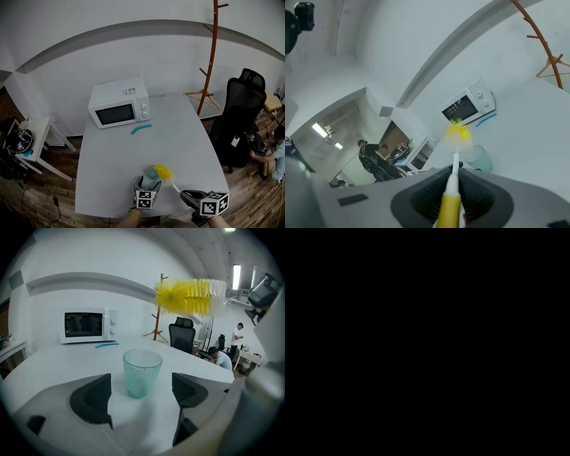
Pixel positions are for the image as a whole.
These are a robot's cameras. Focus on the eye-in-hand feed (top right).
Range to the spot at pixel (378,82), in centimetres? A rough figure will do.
165 cm
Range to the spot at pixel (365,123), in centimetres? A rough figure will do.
357 cm
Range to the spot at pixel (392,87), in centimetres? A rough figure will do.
150 cm
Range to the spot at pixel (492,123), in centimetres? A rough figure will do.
47 cm
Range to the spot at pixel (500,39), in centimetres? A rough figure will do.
57 cm
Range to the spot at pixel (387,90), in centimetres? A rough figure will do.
161 cm
